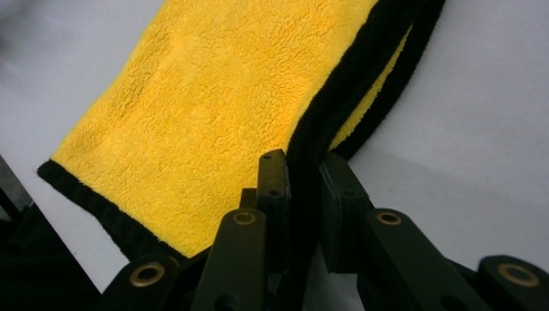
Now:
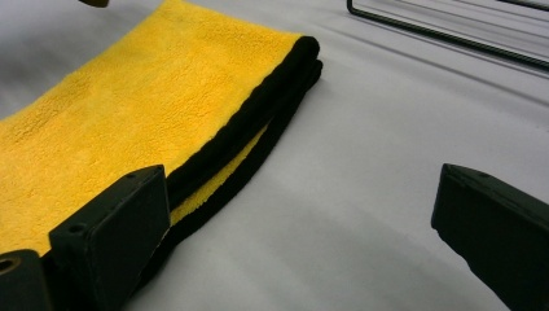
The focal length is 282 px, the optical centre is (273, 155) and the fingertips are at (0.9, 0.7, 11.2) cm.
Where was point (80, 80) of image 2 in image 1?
[159, 34]
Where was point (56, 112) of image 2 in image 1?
[148, 74]
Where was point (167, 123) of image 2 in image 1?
[285, 53]
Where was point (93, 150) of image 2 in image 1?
[209, 106]
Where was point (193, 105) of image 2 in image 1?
[309, 24]
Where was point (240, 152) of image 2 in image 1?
[388, 62]
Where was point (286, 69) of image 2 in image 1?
out of view
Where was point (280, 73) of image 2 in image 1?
out of view
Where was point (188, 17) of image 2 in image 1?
out of view
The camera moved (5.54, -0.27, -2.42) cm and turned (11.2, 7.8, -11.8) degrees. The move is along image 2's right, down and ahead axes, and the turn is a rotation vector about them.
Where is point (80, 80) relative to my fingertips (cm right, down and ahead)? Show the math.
Match in image 1: (159, 34)
Lens distortion: small
Without the rotation = (159, 34) rotated by (-11.2, -7.8, 11.8) degrees = (144, 66)
Shift in x = 144 − 80 = 64 px
Pixels from centre = 144 − 273 = -129 px
Depth = (focal length × move right − pixels from centre × move ahead) / shift = (282 × 5.54 − (-129) × (-2.42)) / 64 = (1562.28 − 312.18) / 64 = 1250.1 / 64 = 19.5 cm
Right of the camera ≈ -13.5 cm
Down from the camera ≈ -5.2 cm
From the fingertips = (right, down, depth) − fingertips = (-13.5, -5.2, 19.5) − (0.9, 0.7, 11.2) = (-14.4, -5.9, 8.3) cm
Would the fingertips close on that exact spot? no
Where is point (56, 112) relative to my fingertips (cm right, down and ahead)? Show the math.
Match in image 1: (148, 74)
Lens distortion: small
Without the rotation = (148, 74) rotated by (-11.2, -7.8, 11.8) degrees = (121, 99)
Shift in x = 121 − 56 = 65 px
Pixels from centre = 121 − 273 = -152 px
Depth = (focal length × move right − pixels from centre × move ahead) / shift = (282 × 5.54 − (-152) × (-2.42)) / 65 = (1562.28 − 367.84) / 65 = 1194.44 / 65 = 18.4 cm
Right of the camera ≈ -14.4 cm
Down from the camera ≈ -2.8 cm
From the fingertips = (right, down, depth) − fingertips = (-14.4, -2.8, 18.4) − (0.9, 0.7, 11.2) = (-15.3, -3.5, 7.2) cm
Would the fingertips close on that exact spot? no
